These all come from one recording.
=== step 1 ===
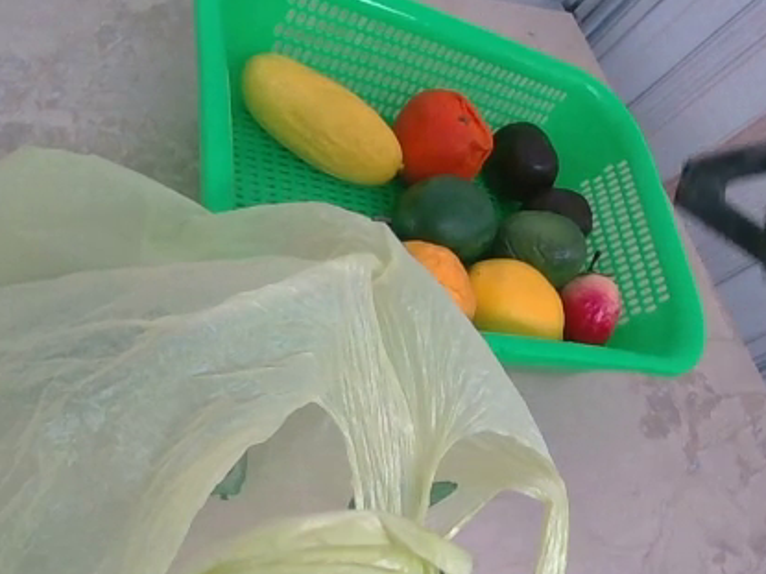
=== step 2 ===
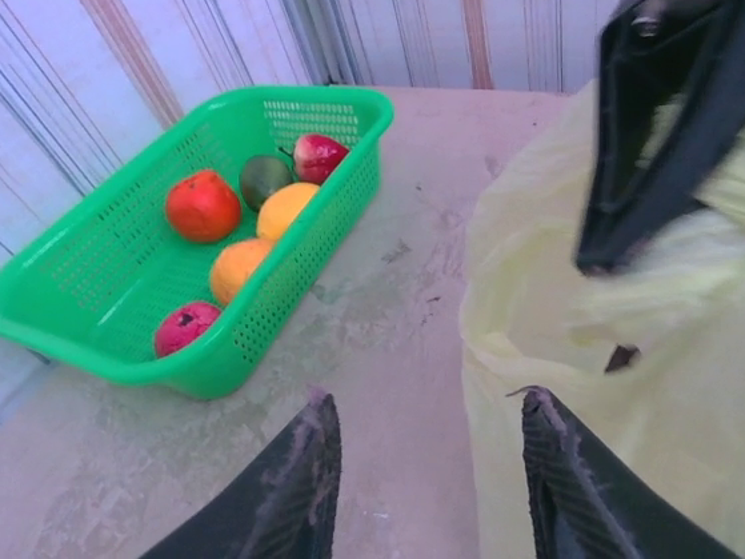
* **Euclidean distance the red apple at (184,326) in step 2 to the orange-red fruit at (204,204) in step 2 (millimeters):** 172
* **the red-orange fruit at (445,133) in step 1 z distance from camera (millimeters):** 512
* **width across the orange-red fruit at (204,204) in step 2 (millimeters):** 72
